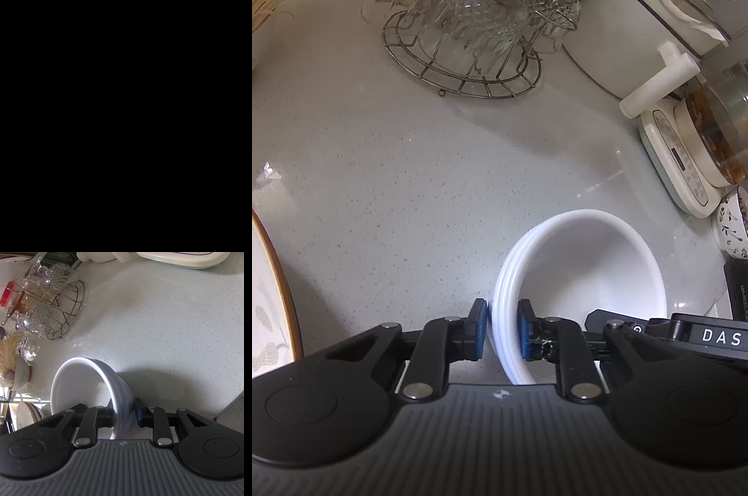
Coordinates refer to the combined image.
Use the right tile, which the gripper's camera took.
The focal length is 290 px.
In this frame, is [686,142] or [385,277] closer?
[385,277]

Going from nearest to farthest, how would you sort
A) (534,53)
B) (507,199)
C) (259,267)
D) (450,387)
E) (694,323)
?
1. (450,387)
2. (259,267)
3. (694,323)
4. (507,199)
5. (534,53)

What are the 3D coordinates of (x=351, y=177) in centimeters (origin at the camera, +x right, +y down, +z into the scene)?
(-9.8, -4.6, 16.6)

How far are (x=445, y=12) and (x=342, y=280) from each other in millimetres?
189

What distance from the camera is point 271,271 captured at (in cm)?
9.1

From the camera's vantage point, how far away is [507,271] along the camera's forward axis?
0.436 ft

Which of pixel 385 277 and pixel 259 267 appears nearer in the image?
pixel 259 267

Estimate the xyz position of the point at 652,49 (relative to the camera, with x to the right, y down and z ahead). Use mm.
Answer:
(172, -223, 230)

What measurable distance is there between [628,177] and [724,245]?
231 mm

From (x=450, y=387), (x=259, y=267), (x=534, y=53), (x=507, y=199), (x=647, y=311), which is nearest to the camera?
(x=450, y=387)

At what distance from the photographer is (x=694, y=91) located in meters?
0.293

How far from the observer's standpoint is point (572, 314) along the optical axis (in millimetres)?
198

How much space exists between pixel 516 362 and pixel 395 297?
8.3 centimetres

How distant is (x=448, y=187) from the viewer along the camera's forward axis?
0.194m

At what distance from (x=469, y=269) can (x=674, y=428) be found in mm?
158

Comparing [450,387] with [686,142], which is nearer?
[450,387]

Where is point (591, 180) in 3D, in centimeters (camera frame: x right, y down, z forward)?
(8.8, -6.4, 25.9)

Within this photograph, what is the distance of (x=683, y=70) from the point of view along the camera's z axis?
0.203 meters

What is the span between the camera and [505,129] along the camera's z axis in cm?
22.9

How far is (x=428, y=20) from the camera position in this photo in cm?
16.2

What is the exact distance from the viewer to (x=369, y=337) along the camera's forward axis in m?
0.085

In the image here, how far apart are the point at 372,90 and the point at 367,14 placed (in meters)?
0.122

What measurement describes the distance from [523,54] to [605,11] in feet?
0.398
